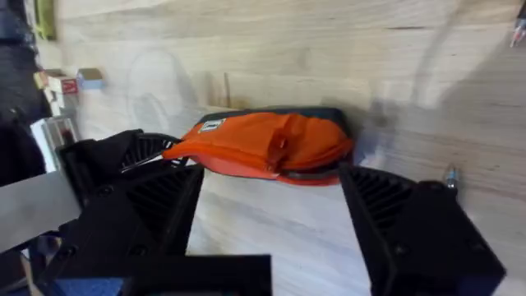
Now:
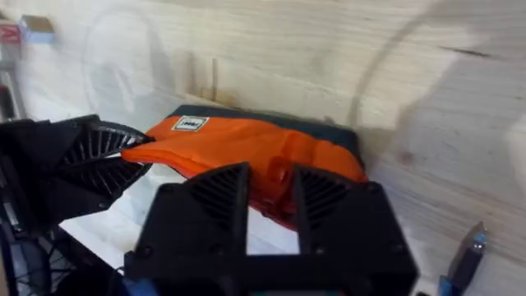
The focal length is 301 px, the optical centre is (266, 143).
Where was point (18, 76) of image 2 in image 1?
[77, 120]
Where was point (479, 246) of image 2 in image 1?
[452, 182]
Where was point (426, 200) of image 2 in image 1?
[405, 153]
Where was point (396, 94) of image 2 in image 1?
[364, 71]
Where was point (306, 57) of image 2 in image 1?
[292, 57]
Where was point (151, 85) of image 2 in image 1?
[180, 104]
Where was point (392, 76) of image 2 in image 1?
[358, 58]
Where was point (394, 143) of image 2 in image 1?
[370, 111]
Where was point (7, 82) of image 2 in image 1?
[69, 126]
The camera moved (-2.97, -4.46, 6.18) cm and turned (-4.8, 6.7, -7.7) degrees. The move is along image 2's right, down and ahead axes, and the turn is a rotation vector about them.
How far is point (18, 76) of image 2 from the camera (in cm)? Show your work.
In image 1: (77, 120)
Lens distortion: small
Corrected for the turn = (77, 120) rotated by (4.8, -6.7, 7.7) degrees = (28, 61)
Shift in y = 61 - 76 = -15 px
Pixels from centre = 61 - 143 = -82 px
Depth = (focal length * move down - pixels from centre * move ahead) / shift = (301 * (-4.46) - (-82) * 6.18) / (-15) = (-1342.46 - (-506.76)) / (-15) = -835.7 / (-15) = 55.7 cm
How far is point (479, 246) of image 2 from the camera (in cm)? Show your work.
In image 1: (452, 182)
Lens distortion: small
Corrected for the turn = (452, 182) rotated by (4.8, -6.7, 7.7) degrees = (400, 176)
Shift in x = 400 - 479 = -79 px
Pixels from centre = 400 - 266 = 134 px
Depth = (focal length * move right - pixels from centre * move ahead) / shift = (301 * (-2.97) - 134 * 6.18) / (-79) = (-893.97 - 828.12) / (-79) = -1722.09 / (-79) = 21.8 cm
